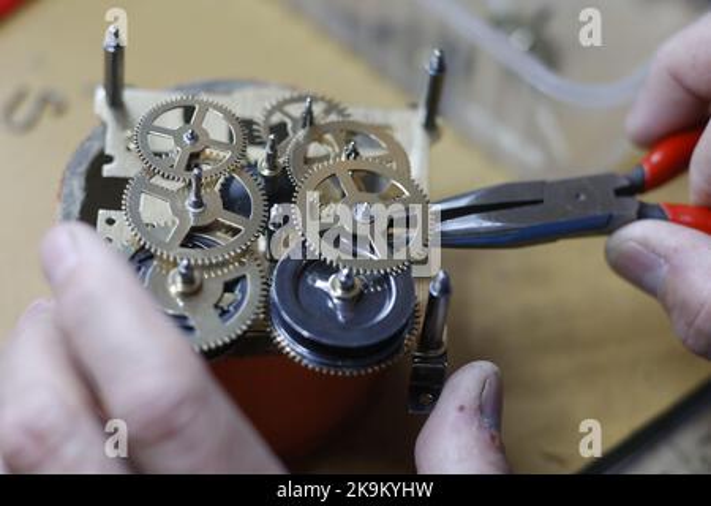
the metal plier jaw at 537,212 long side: 5.8 cm
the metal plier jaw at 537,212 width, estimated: 1.7 cm
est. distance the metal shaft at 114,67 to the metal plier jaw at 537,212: 12.9 cm
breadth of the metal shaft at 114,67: 0.5 cm
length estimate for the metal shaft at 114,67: 2.4 cm
